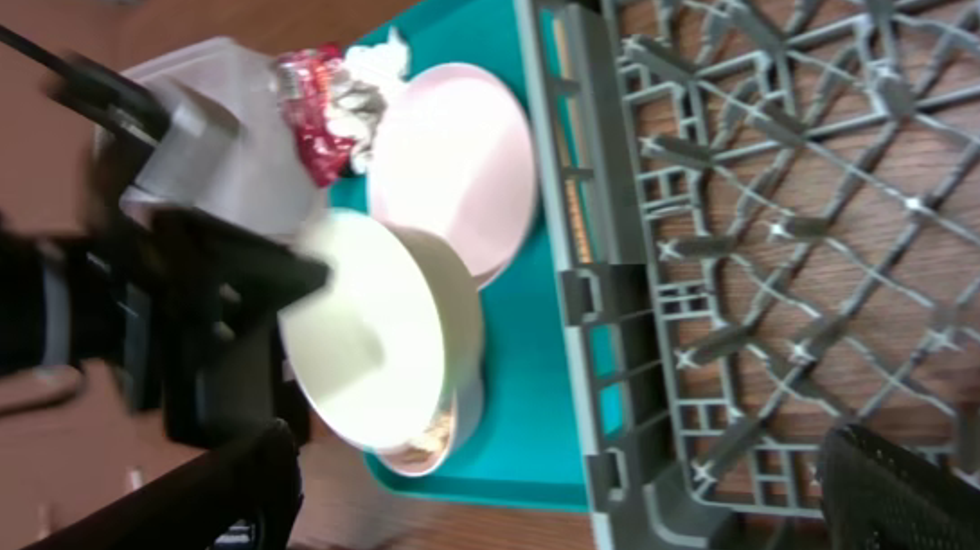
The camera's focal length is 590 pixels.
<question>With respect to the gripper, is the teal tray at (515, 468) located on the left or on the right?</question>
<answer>Left.</answer>
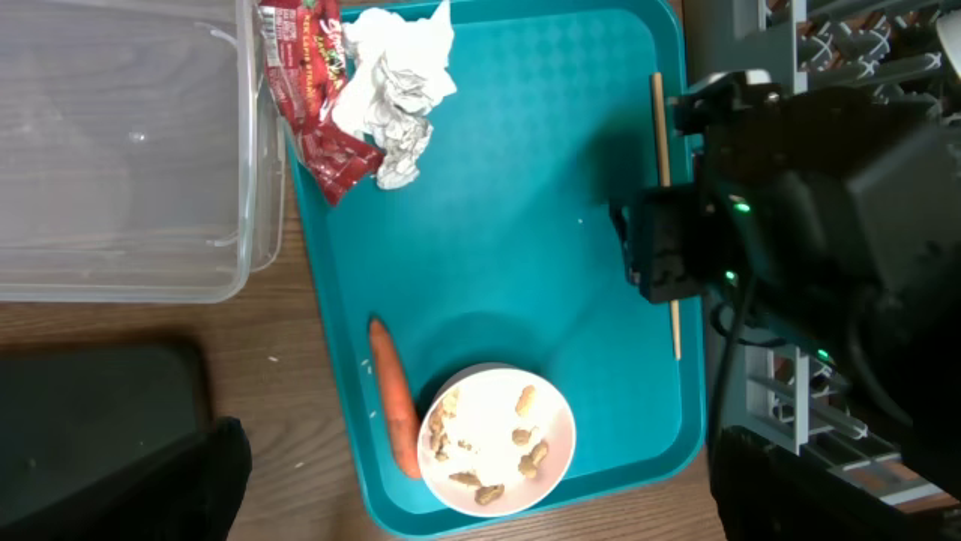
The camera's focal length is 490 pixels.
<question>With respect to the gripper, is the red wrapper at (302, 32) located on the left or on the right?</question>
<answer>Left.</answer>
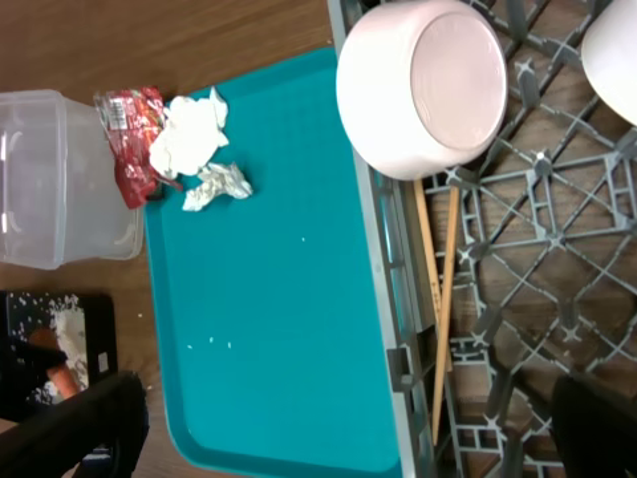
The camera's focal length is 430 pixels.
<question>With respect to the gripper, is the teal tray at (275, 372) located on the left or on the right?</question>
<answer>Left.</answer>
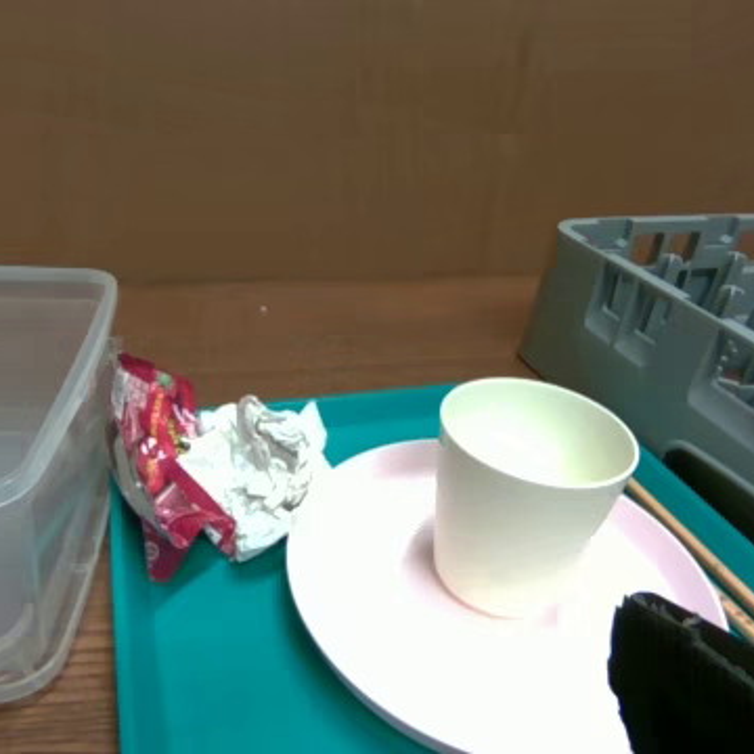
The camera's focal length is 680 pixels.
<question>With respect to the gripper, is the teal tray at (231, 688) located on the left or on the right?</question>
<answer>Left.</answer>
